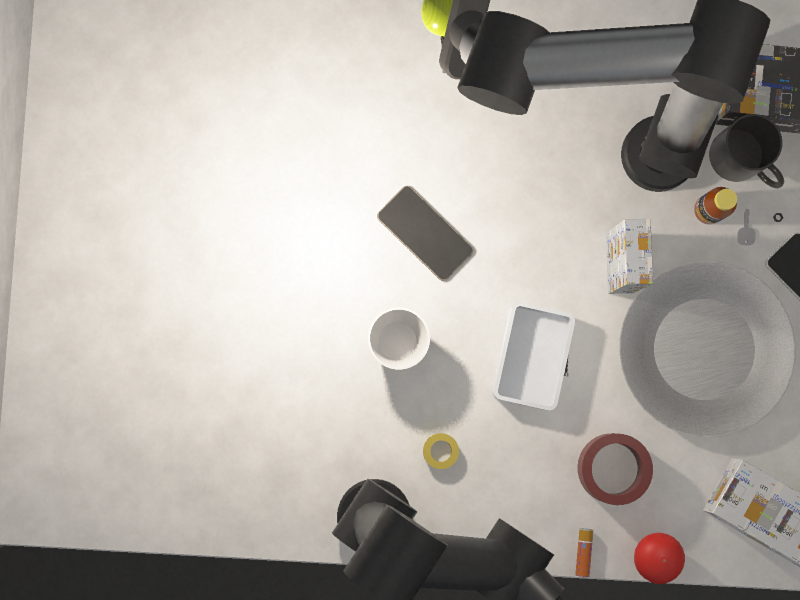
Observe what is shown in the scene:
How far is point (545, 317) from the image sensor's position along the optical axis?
2264 mm

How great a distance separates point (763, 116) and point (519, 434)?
0.59 metres

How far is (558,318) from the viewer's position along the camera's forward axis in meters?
2.26

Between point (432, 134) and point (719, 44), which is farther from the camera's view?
point (432, 134)

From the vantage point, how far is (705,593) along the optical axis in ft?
9.93

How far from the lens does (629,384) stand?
88.07 inches

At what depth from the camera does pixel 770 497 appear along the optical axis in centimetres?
218.8

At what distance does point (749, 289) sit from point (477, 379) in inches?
16.98

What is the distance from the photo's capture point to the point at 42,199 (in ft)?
7.43

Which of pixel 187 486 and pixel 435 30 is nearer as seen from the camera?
pixel 435 30

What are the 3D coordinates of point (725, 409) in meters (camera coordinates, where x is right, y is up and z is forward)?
(0.488, -0.164, 2.253)

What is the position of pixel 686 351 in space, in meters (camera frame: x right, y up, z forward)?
(0.432, -0.078, 2.264)

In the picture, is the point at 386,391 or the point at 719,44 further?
the point at 386,391

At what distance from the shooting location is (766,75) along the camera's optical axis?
2.21 meters

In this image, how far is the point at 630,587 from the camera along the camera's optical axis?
3.02m

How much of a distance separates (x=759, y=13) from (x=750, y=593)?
1.67 m

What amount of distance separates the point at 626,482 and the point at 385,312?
1.473 feet
